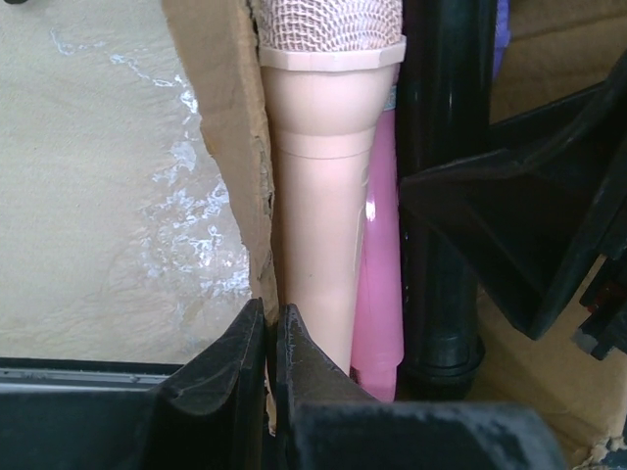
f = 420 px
**Question:** Work out how far the peach microphone is from the camera's viewpoint. In m, please.
**Answer:** approximately 0.14 metres

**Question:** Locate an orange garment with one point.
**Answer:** not visible

